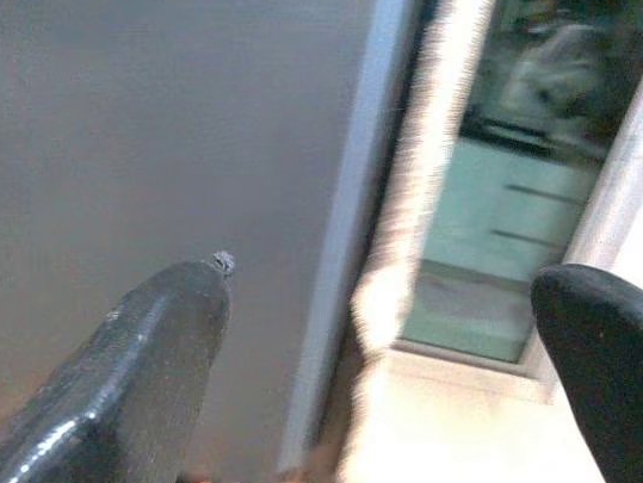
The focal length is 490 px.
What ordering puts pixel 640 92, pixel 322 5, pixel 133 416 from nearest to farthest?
pixel 133 416
pixel 322 5
pixel 640 92

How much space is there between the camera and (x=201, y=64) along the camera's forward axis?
22.1cm

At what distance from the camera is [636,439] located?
0.07 m

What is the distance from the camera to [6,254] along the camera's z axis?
26.8cm

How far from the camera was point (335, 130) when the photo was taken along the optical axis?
227 millimetres

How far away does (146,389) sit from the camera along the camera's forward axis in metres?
0.06

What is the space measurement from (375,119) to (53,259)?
0.19m

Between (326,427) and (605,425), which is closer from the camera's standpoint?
(605,425)

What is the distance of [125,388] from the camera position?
0.06 metres

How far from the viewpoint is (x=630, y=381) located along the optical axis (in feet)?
0.23

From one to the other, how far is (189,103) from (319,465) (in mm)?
228

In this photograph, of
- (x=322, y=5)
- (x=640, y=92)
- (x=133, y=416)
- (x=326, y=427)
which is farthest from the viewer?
(x=640, y=92)

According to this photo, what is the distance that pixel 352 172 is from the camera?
0.770 feet

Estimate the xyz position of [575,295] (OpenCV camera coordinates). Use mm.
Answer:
(44, 9, 82)

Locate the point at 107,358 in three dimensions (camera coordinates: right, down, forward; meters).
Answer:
(-0.027, 0.015, 0.063)

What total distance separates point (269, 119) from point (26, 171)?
12.7 cm

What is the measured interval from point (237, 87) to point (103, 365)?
183 mm

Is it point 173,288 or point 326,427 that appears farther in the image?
point 326,427

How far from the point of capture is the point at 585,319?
0.263 feet

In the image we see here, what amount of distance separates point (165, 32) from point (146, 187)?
7.5 centimetres

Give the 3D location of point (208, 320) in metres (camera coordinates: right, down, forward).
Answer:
(-0.020, 0.014, 0.086)

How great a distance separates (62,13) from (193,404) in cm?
20.8
